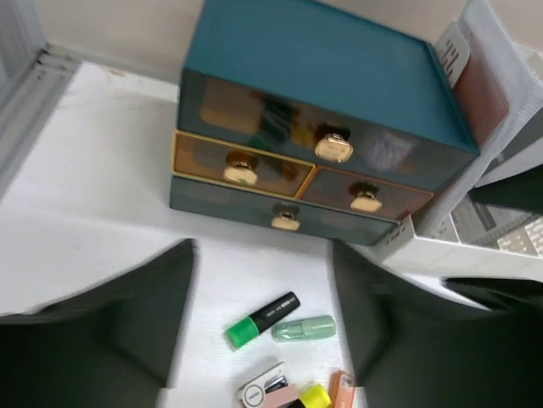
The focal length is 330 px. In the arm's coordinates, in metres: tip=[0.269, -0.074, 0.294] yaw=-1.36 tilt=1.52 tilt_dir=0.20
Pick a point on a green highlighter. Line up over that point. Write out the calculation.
Green highlighter: pixel (264, 320)
Going straight down, the gripper lands at: (192, 367)
Error right in the picture ≈ 0.078 m
Error up in the picture ≈ 0.056 m
Picture right, in the arm's axes = (cos(yaw), sin(yaw)) = (cos(-1.36), sin(-1.36)) = (0.209, -0.978)
Picture up, in the arm's axes = (-sin(yaw), cos(yaw)) = (0.978, 0.209)
Move = error right × picture right + error up × picture up = 0.078 × (0.209, -0.978) + 0.056 × (0.978, 0.209) = (0.071, -0.065) m
Goal = tip + move = (0.269, -0.074) + (0.071, -0.065) = (0.340, -0.139) m
Distance to move = √(0.071² + (-0.065)²) = 0.096 m
Lined up before the move (within 0.02 m)? 0.096 ≥ 0.02, so no
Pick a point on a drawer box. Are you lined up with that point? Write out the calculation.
Drawer box: pixel (322, 76)
Going straight down, the gripper lands at: (192, 367)
Error right in the picture ≈ 0.077 m
Error up in the picture ≈ 0.243 m
Picture right, in the arm's axes = (cos(yaw), sin(yaw)) = (cos(-1.36), sin(-1.36)) = (0.209, -0.978)
Picture up, in the arm's axes = (-sin(yaw), cos(yaw)) = (0.978, 0.209)
Move = error right × picture right + error up × picture up = 0.077 × (0.209, -0.978) + 0.243 × (0.978, 0.209) = (0.254, -0.025) m
Goal = tip + move = (0.269, -0.074) + (0.254, -0.025) = (0.523, -0.099) m
Distance to move = √(0.254² + (-0.025)²) = 0.255 m
Lined up (within 0.02 m)? 0.255 ≥ 0.02, so no
